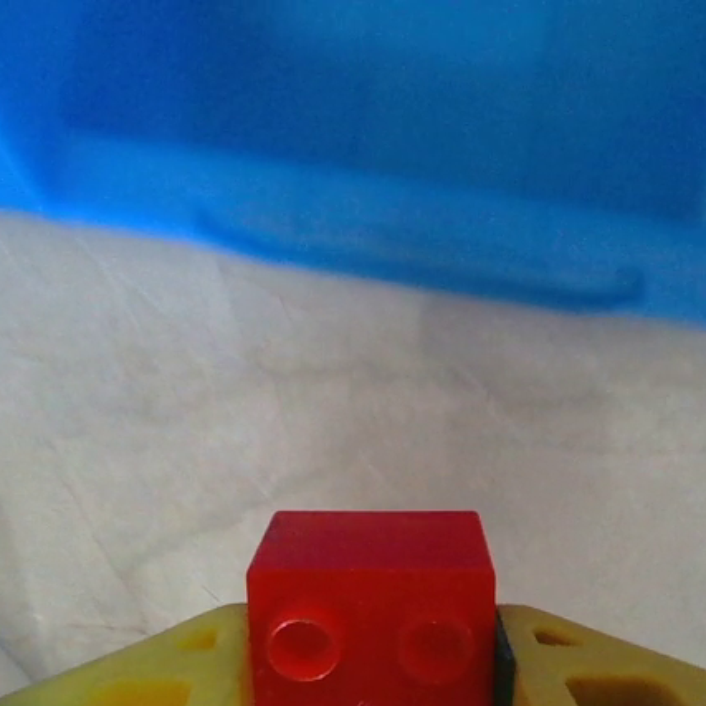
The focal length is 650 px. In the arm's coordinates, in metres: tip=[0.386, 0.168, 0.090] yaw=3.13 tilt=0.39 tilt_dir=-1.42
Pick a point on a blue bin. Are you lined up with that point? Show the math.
Blue bin: at (425, 248)
Where the gripper would land: (378, 643)
Gap right in the picture: about 0.008 m
Gap up in the picture: about 0.059 m
Picture right, in the arm's axes = (cos(yaw), sin(yaw)) = (cos(3.13), sin(3.13)) = (-1.000, 0.012)
Picture up, in the arm's axes = (-sin(yaw), cos(yaw)) = (-0.012, -1.000)
Move = gap right * picture right + gap up * picture up = 0.008 * (-1.000, 0.012) + 0.059 * (-0.012, -1.000) = (-0.009, -0.059) m
New position = tip + move = (0.386, 0.168) + (-0.009, -0.059) = (0.377, 0.109) m
Length of the move = sqrt((-0.009)^2 + (-0.059)^2) = 0.060 m
Lined up (within 0.02 m)? 0.060 >= 0.02, so no
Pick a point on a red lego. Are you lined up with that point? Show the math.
Red lego: at (372, 579)
Where the gripper would land: (378, 643)
Gap right in the picture: about 0.001 m
Gap up in the picture: about 0.014 m
Picture right, in the arm's axes = (cos(yaw), sin(yaw)) = (cos(3.13), sin(3.13)) = (-1.000, 0.012)
Picture up, in the arm's axes = (-sin(yaw), cos(yaw)) = (-0.012, -1.000)
Move = gap right * picture right + gap up * picture up = 0.001 * (-1.000, 0.012) + 0.014 * (-0.012, -1.000) = (-0.001, -0.014) m
New position = tip + move = (0.386, 0.168) + (-0.001, -0.014) = (0.385, 0.154) m
Length of the move = sqrt((-0.001)^2 + (-0.014)^2) = 0.014 m
Lined up (within 0.02 m)? 0.014 < 0.02, so yes
